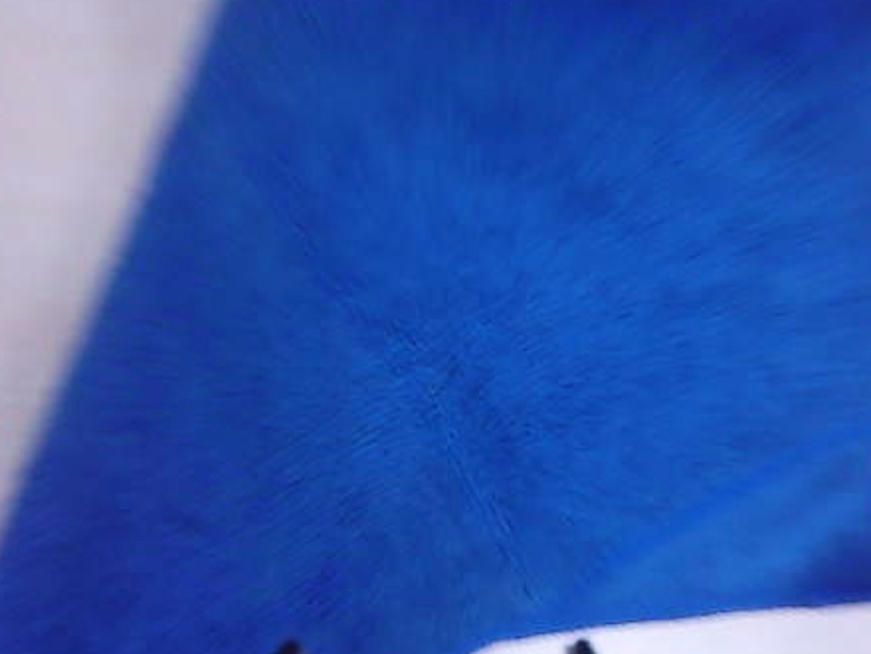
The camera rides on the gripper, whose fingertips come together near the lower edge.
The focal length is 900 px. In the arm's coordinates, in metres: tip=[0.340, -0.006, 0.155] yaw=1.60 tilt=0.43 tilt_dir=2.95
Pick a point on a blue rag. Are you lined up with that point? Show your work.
Blue rag: pixel (575, 209)
Spot straight below the gripper: (442, 391)
Offset right in the picture ≈ 0.031 m
Offset up in the picture ≈ 0.043 m
Picture right, in the arm's axes = (cos(yaw), sin(yaw)) = (cos(1.60), sin(1.60)) = (-0.029, 1.000)
Picture up, in the arm's axes = (-sin(yaw), cos(yaw)) = (-1.000, -0.029)
Move = offset right × picture right + offset up × picture up = 0.031 × (-0.029, 1.000) + 0.043 × (-1.000, -0.029) = (-0.044, 0.030) m
New position = tip + move = (0.340, -0.006) + (-0.044, 0.030) = (0.296, 0.024) m
Length of the move = √((-0.044)² + 0.030²) = 0.053 m
Lined up (within 0.02 m)? 0.053 ≥ 0.02, so no
